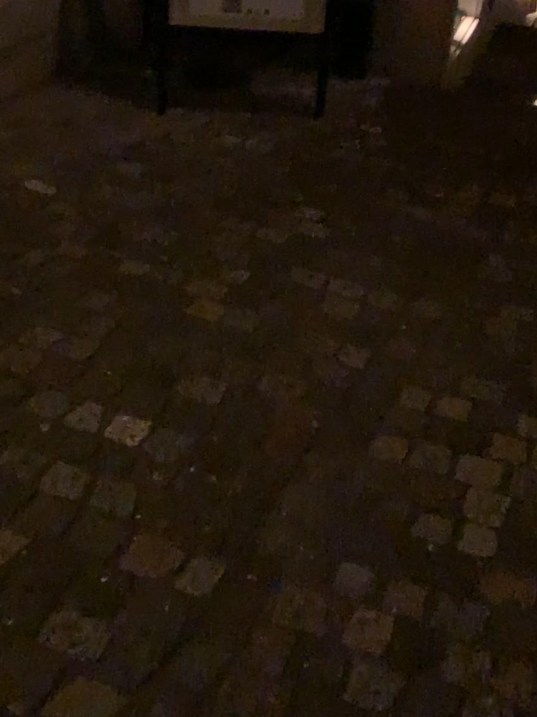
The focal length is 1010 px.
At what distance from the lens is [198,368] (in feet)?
7.40

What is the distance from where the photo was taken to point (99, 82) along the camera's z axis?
3.73 metres

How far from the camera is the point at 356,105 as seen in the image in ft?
12.7

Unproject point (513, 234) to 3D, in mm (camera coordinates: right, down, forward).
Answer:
(738, -371, 3009)

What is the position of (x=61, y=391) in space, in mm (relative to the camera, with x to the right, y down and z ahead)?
(-430, 69, 2125)

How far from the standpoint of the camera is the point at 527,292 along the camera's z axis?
2692mm

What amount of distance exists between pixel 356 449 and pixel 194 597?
0.52m

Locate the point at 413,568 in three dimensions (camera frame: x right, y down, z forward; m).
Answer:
(0.25, 0.37, 1.80)

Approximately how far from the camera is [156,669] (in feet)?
5.18

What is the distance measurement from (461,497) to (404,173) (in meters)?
1.65

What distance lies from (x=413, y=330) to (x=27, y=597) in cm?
119

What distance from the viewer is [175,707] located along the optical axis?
60.0 inches

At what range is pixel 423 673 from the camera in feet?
5.25

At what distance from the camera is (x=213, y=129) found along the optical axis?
3.47 metres

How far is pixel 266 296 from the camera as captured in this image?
255cm

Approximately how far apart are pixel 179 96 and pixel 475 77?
4.66 ft

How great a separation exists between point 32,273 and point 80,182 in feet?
1.84
